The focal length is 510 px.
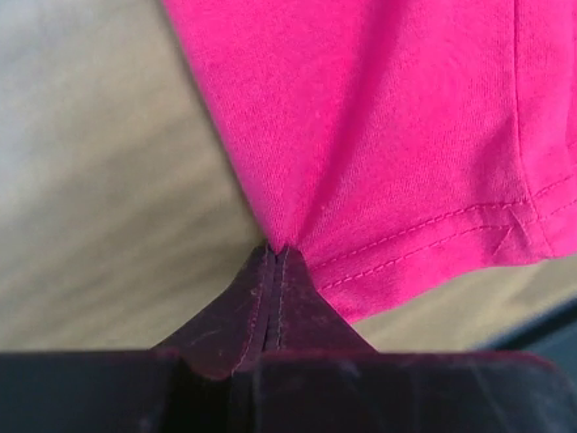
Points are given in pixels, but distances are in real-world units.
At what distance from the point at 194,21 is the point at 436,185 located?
0.082 meters

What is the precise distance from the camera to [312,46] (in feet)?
0.402

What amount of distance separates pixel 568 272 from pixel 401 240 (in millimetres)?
81

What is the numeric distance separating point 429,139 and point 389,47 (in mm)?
30

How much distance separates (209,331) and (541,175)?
0.116m

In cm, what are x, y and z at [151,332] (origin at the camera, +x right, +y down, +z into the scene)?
(-4.1, 3.5, 15.6)

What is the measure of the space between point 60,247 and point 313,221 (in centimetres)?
6.7

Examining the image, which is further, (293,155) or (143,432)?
(293,155)

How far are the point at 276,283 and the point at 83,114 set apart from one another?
0.059m

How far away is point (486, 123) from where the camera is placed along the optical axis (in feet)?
0.469

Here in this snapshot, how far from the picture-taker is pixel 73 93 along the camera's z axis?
114 millimetres

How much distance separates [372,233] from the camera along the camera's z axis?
15.2 cm

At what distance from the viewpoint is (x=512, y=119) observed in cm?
14.2

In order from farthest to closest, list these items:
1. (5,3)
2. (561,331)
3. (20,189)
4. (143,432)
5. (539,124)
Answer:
(561,331) > (539,124) > (20,189) > (5,3) > (143,432)

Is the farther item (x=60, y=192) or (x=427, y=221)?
(x=427, y=221)

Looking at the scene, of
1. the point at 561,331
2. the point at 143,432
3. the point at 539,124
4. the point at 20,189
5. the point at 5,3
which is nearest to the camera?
the point at 143,432

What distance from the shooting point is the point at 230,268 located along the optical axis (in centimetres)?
15.1

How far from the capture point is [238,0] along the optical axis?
11.2 cm

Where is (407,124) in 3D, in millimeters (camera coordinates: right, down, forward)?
(32, -25, 136)

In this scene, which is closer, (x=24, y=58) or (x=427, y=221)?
(x=24, y=58)

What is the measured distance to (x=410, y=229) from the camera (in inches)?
6.10

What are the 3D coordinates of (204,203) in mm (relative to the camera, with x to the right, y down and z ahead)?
(-22, -4, 137)

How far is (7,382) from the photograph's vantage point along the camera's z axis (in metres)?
0.033
